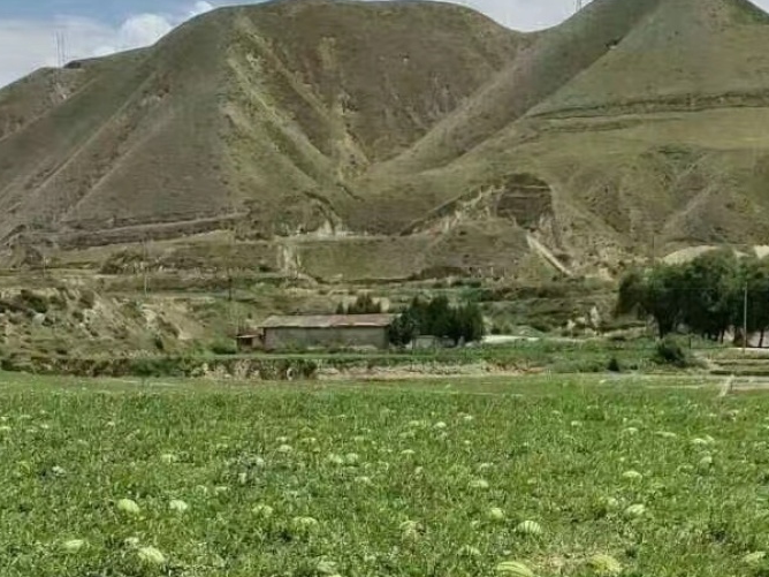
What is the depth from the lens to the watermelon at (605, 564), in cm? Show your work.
Opposite edges: (588, 559), (622, 569)
Actual size across the line of sight ≈ 28.9 cm
Apparent size = √((622 - 588)² + (569 - 559)²) = 35 px
Focal length ≈ 1120 px
Distance from the camera = focal length · actual size / apparent size = 1120 · 28.9 / 35 = 924.8 cm
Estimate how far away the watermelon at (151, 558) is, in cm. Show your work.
Opposite edges: (136, 553), (166, 559)
Actual size across the line of sight ≈ 24.6 cm
Apparent size = √((166 - 136)² + (559 - 553)²) = 31 px
Distance from the camera = focal length · actual size / apparent size = 1120 · 24.6 / 31 = 888.8 cm
